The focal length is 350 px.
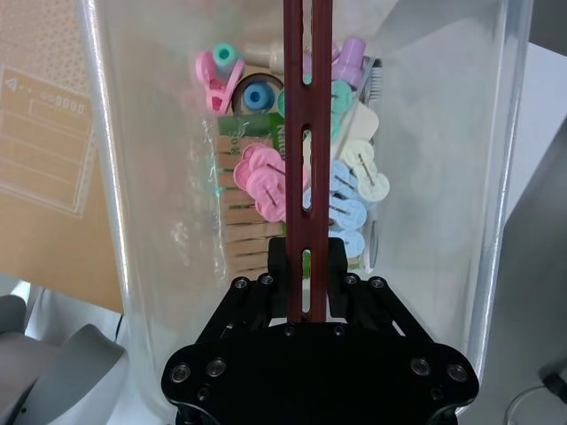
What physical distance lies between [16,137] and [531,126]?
662mm

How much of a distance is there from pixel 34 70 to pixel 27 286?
392mm

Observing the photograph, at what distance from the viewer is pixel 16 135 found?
1.550ft

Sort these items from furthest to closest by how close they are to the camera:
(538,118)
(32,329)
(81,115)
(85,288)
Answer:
(32,329), (85,288), (81,115), (538,118)

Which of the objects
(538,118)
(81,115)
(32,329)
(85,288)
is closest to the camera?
(538,118)

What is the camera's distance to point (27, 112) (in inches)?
18.23

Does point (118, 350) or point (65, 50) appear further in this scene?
point (118, 350)

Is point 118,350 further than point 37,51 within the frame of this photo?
Yes

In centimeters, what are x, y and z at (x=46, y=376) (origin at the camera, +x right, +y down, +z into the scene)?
(-33.6, 23.4, 49.2)

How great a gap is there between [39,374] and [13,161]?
31.2 centimetres

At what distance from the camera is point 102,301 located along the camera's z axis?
0.54 metres

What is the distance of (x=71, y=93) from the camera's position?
45.5cm

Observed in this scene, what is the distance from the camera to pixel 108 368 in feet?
1.77

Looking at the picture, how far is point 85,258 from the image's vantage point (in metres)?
0.52

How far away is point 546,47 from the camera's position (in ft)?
1.26

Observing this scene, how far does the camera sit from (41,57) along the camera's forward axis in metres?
0.44

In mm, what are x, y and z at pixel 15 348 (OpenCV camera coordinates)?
(-421, 215, 545)

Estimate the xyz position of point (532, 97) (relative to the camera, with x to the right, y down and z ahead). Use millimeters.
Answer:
(290, -133, 397)

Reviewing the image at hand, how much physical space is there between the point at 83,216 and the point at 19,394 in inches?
10.16

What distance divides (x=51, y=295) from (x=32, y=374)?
0.693ft

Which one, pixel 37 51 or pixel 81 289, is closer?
pixel 37 51

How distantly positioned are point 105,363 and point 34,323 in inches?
10.03

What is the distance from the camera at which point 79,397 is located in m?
0.50
